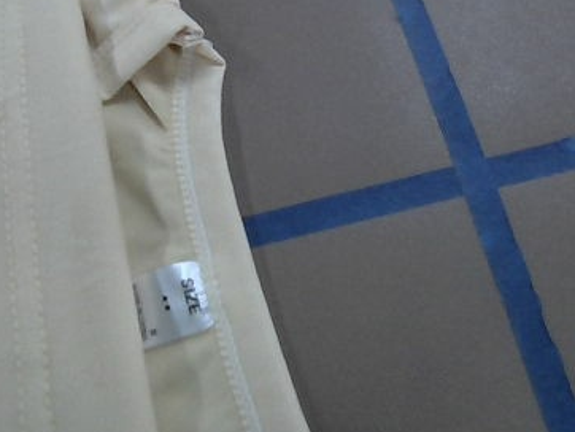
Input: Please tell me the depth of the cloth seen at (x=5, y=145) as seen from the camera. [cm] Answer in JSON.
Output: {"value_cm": 21.2}
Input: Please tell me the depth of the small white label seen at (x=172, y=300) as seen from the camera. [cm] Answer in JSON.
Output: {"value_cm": 20.1}
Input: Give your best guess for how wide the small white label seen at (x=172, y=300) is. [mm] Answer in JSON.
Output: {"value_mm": 19}
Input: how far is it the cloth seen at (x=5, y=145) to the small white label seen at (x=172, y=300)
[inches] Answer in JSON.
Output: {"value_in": 2.6}
